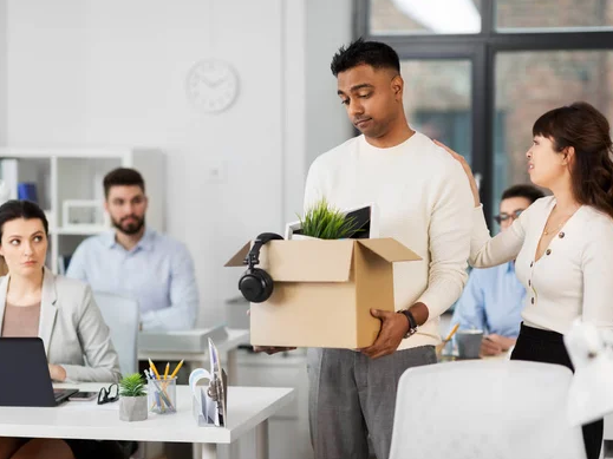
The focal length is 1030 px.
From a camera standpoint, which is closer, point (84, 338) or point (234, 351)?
point (84, 338)

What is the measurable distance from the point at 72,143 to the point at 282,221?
1.32m

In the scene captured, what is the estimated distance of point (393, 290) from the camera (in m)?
2.42

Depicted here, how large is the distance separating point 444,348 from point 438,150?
1356 millimetres

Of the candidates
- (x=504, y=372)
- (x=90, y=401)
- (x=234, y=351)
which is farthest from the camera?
(x=234, y=351)

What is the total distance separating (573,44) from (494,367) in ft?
13.1

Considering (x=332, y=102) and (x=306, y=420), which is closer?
(x=306, y=420)

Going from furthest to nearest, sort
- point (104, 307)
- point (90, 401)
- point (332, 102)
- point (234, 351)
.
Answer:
point (332, 102) > point (234, 351) > point (104, 307) > point (90, 401)

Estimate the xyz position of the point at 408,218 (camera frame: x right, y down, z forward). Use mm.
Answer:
(239, -25, 2411)

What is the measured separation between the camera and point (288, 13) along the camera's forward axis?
571 centimetres

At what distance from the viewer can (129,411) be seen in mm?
2588

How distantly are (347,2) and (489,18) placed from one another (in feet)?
2.66

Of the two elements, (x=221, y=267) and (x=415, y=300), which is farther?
(x=221, y=267)

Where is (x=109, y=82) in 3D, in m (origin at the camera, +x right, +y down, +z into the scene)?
(-1.13, -0.85, 5.90)

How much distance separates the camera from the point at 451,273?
7.87 ft

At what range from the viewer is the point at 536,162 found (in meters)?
2.53

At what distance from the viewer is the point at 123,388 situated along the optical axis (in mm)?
2623

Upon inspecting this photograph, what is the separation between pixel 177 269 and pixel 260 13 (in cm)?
169

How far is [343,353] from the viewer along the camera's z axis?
243 cm

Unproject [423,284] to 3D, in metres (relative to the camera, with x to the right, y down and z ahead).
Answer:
(0.28, 0.13, 2.44)

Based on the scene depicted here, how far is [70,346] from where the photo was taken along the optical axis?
327 cm

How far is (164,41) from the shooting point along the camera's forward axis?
5.84 m

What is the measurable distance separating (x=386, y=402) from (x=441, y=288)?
0.97 feet
